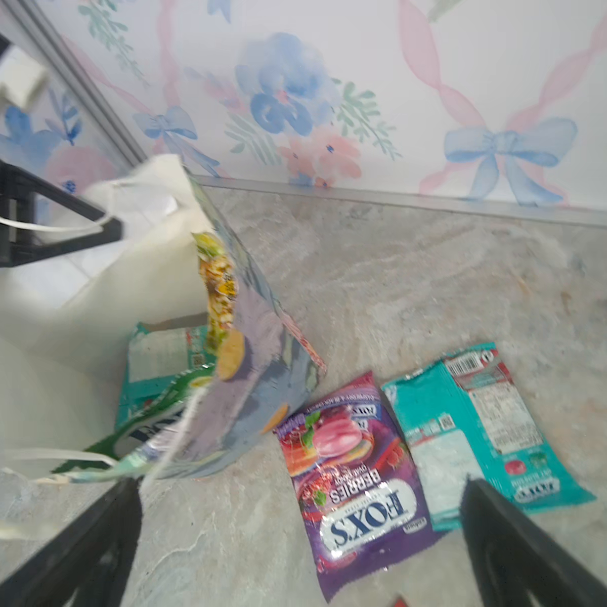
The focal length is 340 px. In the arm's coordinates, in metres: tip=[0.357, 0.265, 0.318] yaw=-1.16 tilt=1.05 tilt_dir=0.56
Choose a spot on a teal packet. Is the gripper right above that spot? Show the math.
Teal packet: pixel (471, 433)
Where the gripper would land: (374, 524)
Offset right in the picture ~ 0.105 m
Offset up in the picture ~ 0.070 m
Picture right, in the arm's axes = (cos(yaw), sin(yaw)) = (cos(-1.16), sin(-1.16)) = (0.399, -0.917)
Picture up, in the arm's axes = (-sin(yaw), cos(yaw)) = (0.917, 0.399)
Move = offset right * picture right + offset up * picture up = 0.105 * (0.399, -0.917) + 0.070 * (0.917, 0.399) = (0.106, -0.068) m
Goal = tip + move = (0.357, 0.265) + (0.106, -0.068) = (0.463, 0.197) m
Length of the move = sqrt(0.106**2 + (-0.068)**2) = 0.126 m
Lined up (within 0.02 m)? 0.126 >= 0.02, so no
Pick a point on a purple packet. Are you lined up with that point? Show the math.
Purple packet: pixel (343, 447)
Where the gripper would land: (374, 524)
Offset right in the picture ~ -0.024 m
Offset up in the picture ~ 0.065 m
Picture right, in the arm's axes = (cos(yaw), sin(yaw)) = (cos(-1.16), sin(-1.16)) = (0.399, -0.917)
Picture up, in the arm's axes = (-sin(yaw), cos(yaw)) = (0.917, 0.399)
Move = offset right * picture right + offset up * picture up = -0.024 * (0.399, -0.917) + 0.065 * (0.917, 0.399) = (0.050, 0.048) m
Goal = tip + move = (0.357, 0.265) + (0.050, 0.048) = (0.407, 0.313) m
Length of the move = sqrt(0.050**2 + 0.048**2) = 0.069 m
Lined up (within 0.02 m)? 0.069 >= 0.02, so no
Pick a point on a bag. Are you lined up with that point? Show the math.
Bag: pixel (50, 327)
Where the gripper would land: (374, 524)
Offset right in the picture ~ -0.241 m
Offset up in the picture ~ 0.135 m
Picture right, in the arm's axes = (cos(yaw), sin(yaw)) = (cos(-1.16), sin(-1.16)) = (0.399, -0.917)
Picture up, in the arm's axes = (-sin(yaw), cos(yaw)) = (0.917, 0.399)
Move = offset right * picture right + offset up * picture up = -0.241 * (0.399, -0.917) + 0.135 * (0.917, 0.399) = (0.028, 0.275) m
Goal = tip + move = (0.357, 0.265) + (0.028, 0.275) = (0.385, 0.540) m
Length of the move = sqrt(0.028**2 + 0.275**2) = 0.276 m
Lined up (within 0.02 m)? 0.276 >= 0.02, so no
